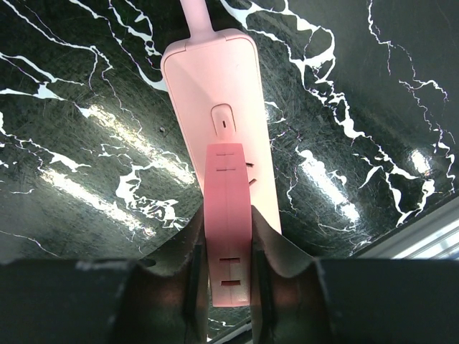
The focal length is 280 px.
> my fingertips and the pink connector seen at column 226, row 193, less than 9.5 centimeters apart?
yes
